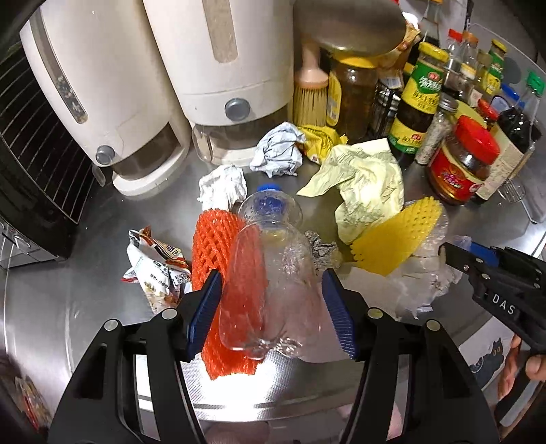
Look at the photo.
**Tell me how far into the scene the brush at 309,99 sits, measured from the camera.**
9.4 in

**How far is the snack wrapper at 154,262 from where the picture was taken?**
6.2 in

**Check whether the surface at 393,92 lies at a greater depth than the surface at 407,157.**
nope

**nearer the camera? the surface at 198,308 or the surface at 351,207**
the surface at 198,308

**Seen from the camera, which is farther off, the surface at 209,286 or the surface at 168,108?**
the surface at 168,108

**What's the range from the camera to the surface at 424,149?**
8.6 in

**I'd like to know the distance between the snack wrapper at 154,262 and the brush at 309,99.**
10.3 in

